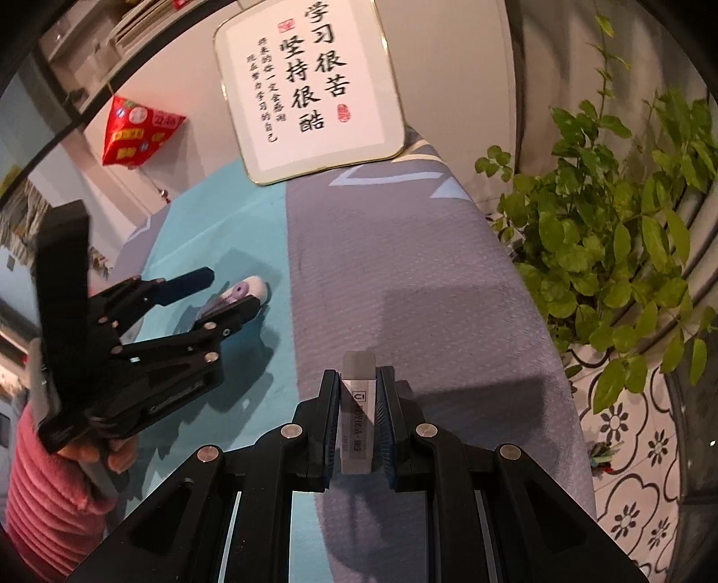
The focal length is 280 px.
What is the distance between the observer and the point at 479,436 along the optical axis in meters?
0.117

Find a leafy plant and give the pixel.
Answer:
(619, 251)

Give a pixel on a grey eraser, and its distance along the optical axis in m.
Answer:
(358,404), 0.116 m

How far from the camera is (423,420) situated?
8.8 centimetres

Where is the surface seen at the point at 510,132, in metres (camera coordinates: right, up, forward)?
(0.426, 0.482, 0.567)

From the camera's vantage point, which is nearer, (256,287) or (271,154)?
(256,287)

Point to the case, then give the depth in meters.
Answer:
[254,287], 0.197 meters

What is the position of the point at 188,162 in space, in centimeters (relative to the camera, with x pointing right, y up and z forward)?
(-42.4, 36.5, 53.4)

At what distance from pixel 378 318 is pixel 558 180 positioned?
316 mm

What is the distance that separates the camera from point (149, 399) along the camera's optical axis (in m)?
0.097

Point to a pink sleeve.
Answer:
[41,493]

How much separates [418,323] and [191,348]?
13.3 cm

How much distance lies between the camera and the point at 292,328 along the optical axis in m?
0.185

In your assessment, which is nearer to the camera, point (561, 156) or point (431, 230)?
point (431, 230)

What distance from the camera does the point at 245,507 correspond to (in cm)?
4.8

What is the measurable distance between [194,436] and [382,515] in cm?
14.6

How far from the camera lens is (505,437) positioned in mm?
112

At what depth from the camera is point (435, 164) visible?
0.226 metres

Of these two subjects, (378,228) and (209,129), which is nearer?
(378,228)

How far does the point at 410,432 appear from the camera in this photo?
0.262 feet

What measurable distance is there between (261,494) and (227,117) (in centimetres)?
68.2
